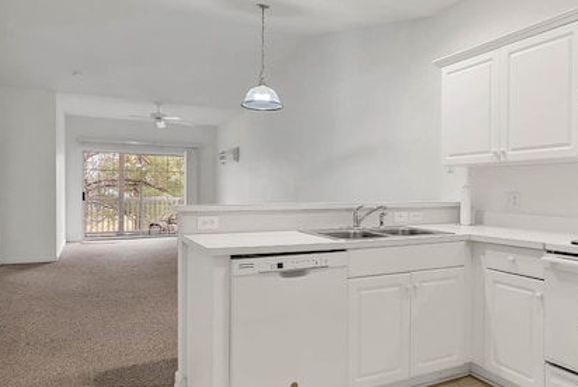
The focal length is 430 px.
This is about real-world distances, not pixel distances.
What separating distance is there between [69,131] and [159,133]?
5.91 ft

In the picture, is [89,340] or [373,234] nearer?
[373,234]

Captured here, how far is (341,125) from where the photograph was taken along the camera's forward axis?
4.86 meters

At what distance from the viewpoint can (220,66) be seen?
606 cm

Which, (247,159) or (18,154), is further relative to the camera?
(247,159)

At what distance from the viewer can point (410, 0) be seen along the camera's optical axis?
354 centimetres

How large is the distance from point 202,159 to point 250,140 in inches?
110

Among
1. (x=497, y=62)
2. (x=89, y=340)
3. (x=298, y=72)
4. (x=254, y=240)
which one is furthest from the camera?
(x=298, y=72)

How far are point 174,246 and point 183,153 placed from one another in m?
2.61

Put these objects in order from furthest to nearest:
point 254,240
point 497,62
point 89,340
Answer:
point 89,340, point 497,62, point 254,240

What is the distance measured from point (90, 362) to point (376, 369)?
6.31 ft

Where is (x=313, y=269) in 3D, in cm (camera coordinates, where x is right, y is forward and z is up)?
(12, 211, -37)

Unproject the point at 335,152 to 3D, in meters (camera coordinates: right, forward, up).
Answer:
(0.55, 4.96, 0.47)

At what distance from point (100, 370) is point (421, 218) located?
94.3 inches

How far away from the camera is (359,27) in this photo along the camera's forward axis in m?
4.45

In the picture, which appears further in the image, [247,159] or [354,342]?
[247,159]

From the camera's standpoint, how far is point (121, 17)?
4.47m

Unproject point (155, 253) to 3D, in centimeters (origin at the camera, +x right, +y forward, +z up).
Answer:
(-233, 771, -105)

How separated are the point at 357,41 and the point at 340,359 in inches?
135

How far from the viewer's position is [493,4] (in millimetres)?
3192

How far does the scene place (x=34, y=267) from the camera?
20.8 feet

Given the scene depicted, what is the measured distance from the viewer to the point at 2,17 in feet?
14.8

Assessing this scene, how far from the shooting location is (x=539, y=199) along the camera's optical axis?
110 inches
